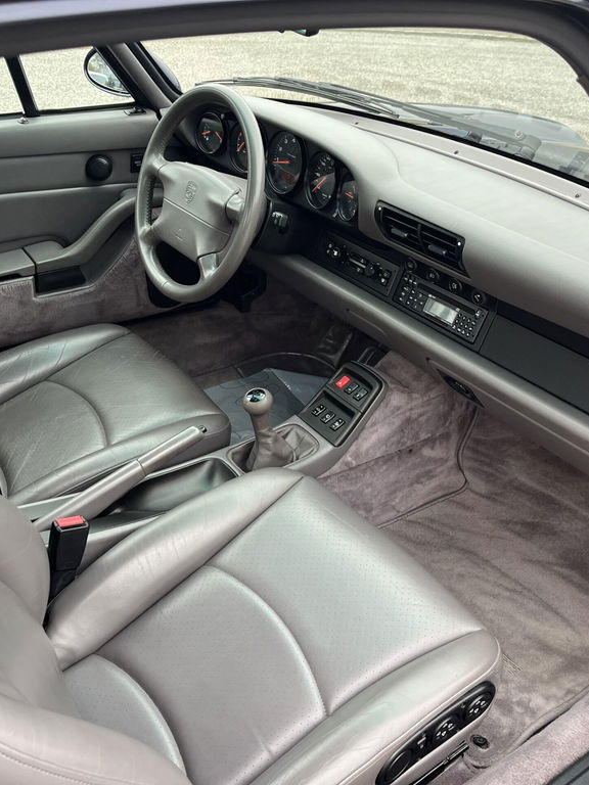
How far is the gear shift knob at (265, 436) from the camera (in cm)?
128.3
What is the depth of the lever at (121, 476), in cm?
118.3
